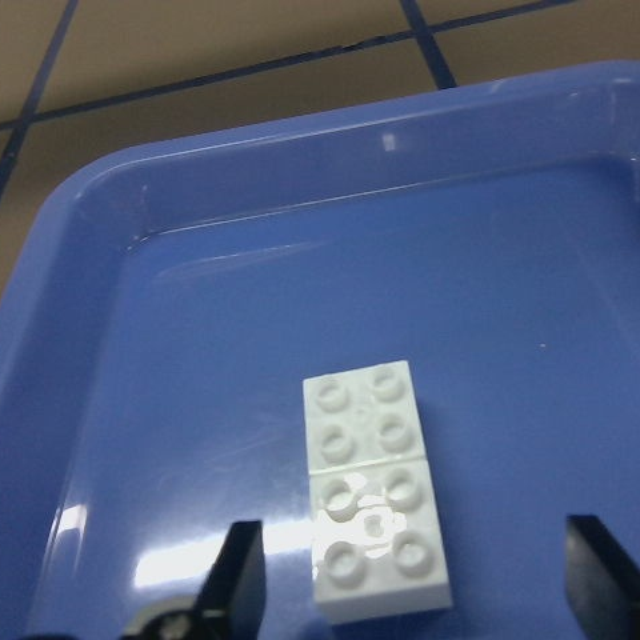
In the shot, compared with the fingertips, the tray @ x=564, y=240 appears higher.
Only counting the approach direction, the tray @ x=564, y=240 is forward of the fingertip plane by 3.3 inches.
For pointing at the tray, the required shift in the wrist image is up.
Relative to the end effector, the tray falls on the right.
